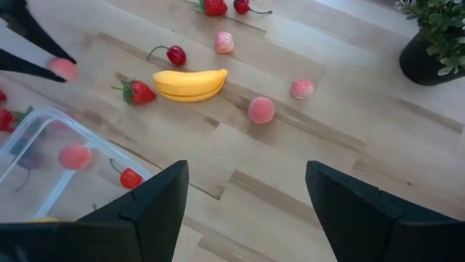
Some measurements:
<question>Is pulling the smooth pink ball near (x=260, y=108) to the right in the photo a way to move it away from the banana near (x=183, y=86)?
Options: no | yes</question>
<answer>yes</answer>
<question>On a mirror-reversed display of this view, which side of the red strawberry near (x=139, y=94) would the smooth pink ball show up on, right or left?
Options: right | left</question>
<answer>left</answer>
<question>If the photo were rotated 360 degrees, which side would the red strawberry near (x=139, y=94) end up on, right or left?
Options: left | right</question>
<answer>left</answer>
